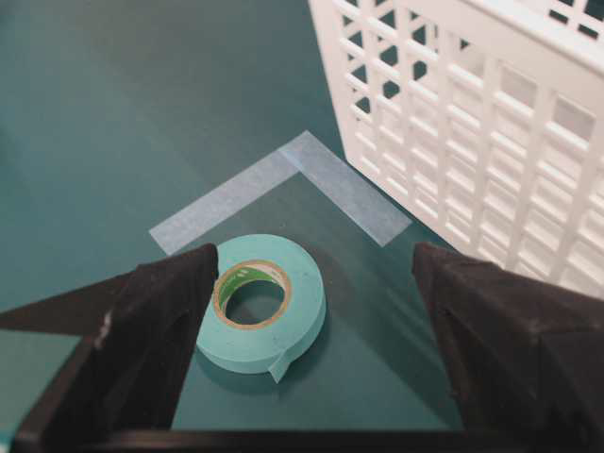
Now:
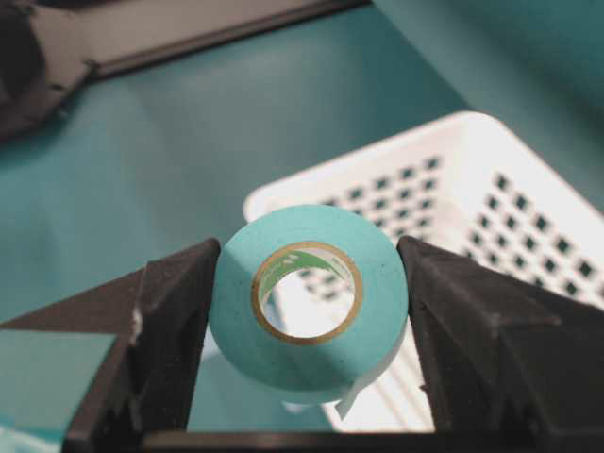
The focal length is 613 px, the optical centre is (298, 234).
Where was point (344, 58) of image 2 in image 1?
out of view
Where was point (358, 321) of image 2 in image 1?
moved
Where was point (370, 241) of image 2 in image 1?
moved
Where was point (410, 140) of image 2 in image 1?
out of view
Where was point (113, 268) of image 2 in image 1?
[86, 140]
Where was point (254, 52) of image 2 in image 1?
out of view
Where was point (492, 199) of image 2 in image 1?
out of view
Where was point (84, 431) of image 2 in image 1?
on the gripper
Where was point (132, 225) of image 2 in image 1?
[98, 88]
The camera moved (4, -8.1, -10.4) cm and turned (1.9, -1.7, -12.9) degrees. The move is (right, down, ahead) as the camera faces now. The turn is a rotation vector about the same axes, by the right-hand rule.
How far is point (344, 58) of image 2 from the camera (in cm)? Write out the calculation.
Match in image 1: out of view, so can't triangulate
Depth by eye ≈ 54.5 cm
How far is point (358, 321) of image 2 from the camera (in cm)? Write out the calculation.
Match in image 1: it moved, so can't triangulate
Depth by eye ≈ 14.4 cm
